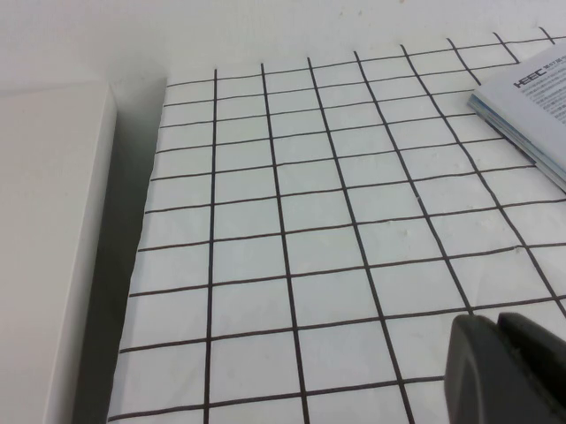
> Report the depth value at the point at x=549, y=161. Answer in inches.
Estimated at 15.7 in.
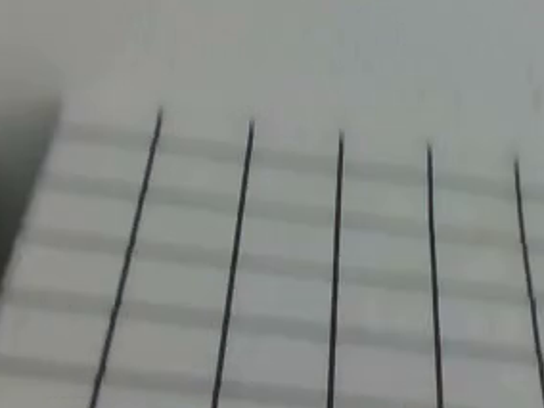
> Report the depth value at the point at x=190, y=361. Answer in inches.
Estimated at 20.8 in.
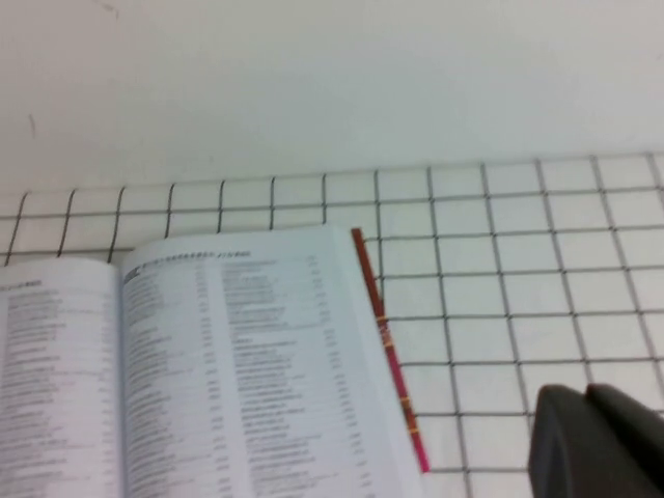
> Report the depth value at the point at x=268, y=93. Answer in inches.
Estimated at 19.9 in.
